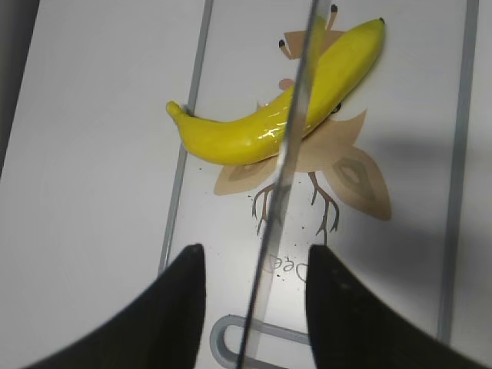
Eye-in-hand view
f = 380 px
tool-frame planar fingertip move to the board at 415,116 (cm; count right and up as positive): +12, +1
sideways move to the blade at 264,254 (cm; use signs: + is right): +1
TCP approach offset of the board at 415,116 (cm): 17
measured depth of the blade at 264,254 (cm): 29
